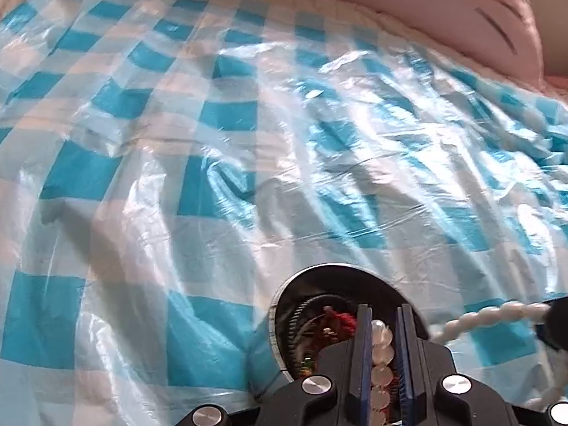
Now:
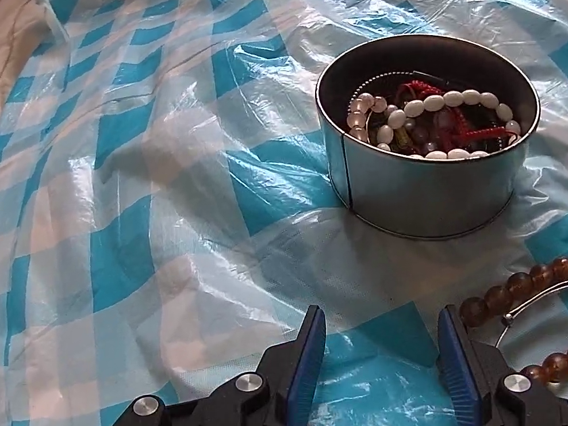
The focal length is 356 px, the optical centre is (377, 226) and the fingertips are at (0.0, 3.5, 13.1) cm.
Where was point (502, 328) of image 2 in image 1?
out of view
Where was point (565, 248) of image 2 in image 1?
out of view
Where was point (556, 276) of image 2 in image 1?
out of view
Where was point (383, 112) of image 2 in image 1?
[311, 332]
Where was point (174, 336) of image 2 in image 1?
out of view
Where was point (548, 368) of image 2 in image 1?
out of view
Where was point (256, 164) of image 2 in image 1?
[191, 317]
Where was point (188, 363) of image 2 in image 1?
out of view
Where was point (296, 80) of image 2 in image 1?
[251, 239]
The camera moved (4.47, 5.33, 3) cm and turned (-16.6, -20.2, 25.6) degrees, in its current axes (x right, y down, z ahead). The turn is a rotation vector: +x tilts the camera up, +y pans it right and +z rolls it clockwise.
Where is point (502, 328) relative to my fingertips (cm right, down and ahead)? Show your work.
In image 1: out of view, so can't triangulate
Depth ≈ 12.9 cm
Right of the camera ≈ 4.9 cm
Down from the camera ≈ 4.0 cm
Offset = (right, down, depth) - fingertips = (4.9, 4.0, 12.9) - (0.0, 3.5, 13.1) = (4.9, 0.5, -0.2) cm
Would the fingertips close on that exact spot? maybe
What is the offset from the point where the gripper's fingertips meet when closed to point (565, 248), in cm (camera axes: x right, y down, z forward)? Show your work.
In image 1: out of view, so can't triangulate
Depth ≈ 14.3 cm
Right of the camera ≈ 8.4 cm
Down from the camera ≈ 1.0 cm
Offset = (right, down, depth) - fingertips = (8.4, 1.0, 14.3) - (0.0, 3.5, 13.1) = (8.4, -2.5, 1.2) cm
Would the fingertips close on that exact spot? no
